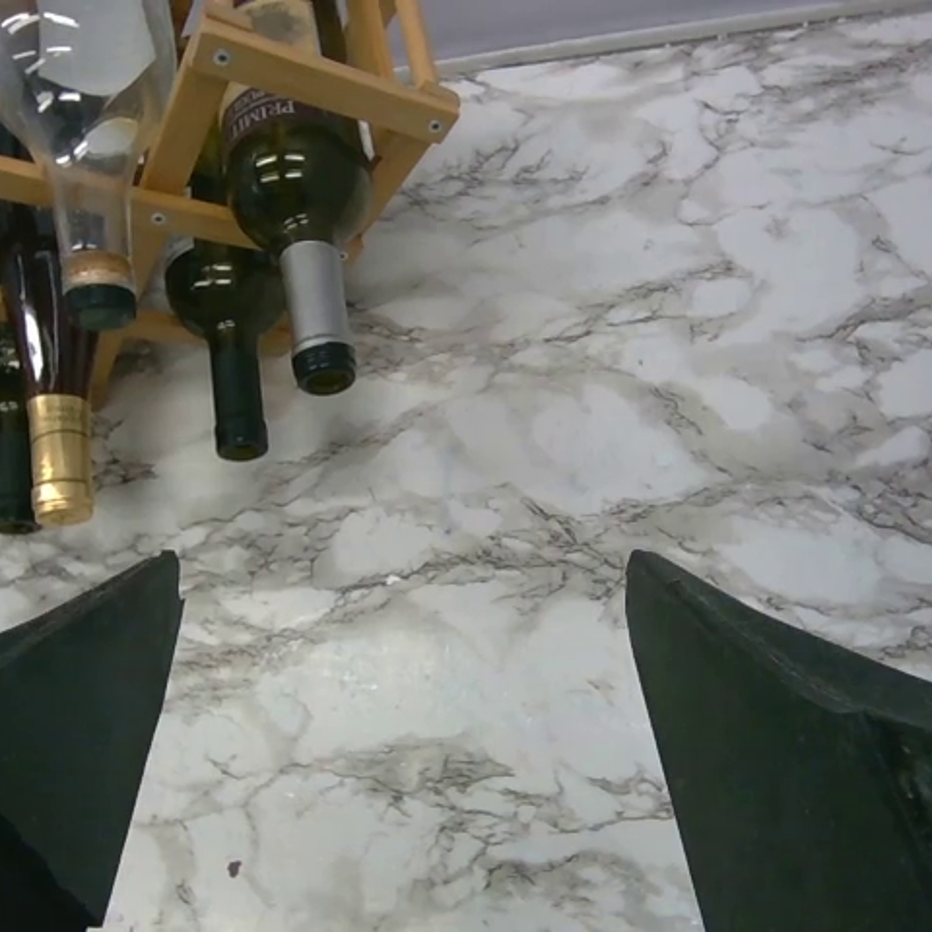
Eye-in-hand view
Would a small leftward shift of the gripper, as seen by the wrist camera, take it away from or toward the green wine bottle at (296,160)?
(a) away from (b) toward
(b)
Which way should a virtual pan shift the view, left or right, so that the green wine bottle at (296,160) drifts toward the edge?
(a) right (b) left
(a)
